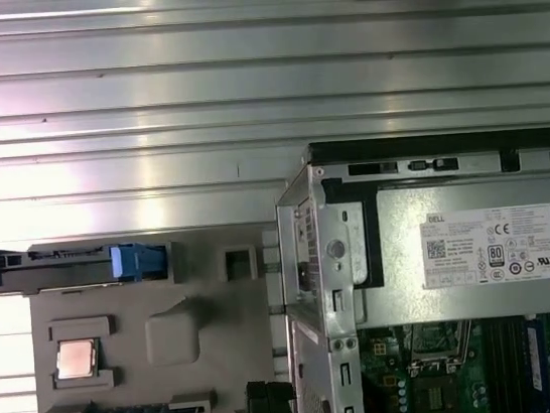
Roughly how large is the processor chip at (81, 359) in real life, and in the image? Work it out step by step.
Actual span ≈ 3.5 cm
Edges: (57, 359), (97, 359)
Span in the image = 97 - 57 = 40 px
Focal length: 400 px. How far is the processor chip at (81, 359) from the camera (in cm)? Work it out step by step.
Distance = focal length × actual span / span in the image = 400 × 3.5 / 40 = 35.0 cm
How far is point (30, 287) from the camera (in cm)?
22.0
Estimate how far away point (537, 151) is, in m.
0.22
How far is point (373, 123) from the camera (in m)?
0.39
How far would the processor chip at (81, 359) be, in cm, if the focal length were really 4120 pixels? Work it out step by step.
Distance = focal length × actual span / span in the image = 4120 × 3.5 / 40 = 360.5 cm
